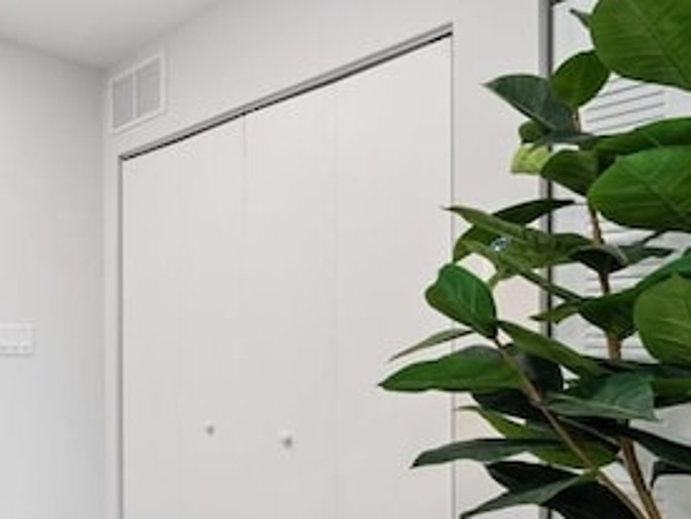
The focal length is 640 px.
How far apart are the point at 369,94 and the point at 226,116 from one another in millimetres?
618

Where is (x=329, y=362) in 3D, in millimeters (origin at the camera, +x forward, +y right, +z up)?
(2050, -67, -332)

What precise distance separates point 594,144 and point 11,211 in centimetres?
224

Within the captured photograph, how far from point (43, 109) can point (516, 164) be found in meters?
2.13

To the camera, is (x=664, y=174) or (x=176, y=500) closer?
(x=664, y=174)

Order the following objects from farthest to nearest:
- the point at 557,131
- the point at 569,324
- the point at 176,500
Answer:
the point at 176,500 → the point at 569,324 → the point at 557,131

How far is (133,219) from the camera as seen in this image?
2.73m

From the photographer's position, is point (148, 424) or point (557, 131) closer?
point (557, 131)

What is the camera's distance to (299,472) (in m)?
2.07

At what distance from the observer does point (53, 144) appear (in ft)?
8.91

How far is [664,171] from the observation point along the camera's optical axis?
0.93 meters

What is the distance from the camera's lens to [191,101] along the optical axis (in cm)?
255

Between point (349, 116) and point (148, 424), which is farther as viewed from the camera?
point (148, 424)

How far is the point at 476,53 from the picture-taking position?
184 cm

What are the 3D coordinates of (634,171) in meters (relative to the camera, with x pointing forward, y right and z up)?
(0.93, 0.34, 0.10)

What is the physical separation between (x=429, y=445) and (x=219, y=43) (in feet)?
5.37

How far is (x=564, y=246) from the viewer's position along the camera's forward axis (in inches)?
46.1

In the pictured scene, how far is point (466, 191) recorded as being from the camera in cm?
179

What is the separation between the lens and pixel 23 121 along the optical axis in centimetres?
261

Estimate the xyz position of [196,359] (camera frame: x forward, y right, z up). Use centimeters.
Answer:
(242, -59, -39)

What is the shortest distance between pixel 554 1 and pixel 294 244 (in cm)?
93

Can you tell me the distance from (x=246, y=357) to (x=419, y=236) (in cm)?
76

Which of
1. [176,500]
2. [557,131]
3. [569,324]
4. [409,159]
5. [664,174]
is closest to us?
[664,174]
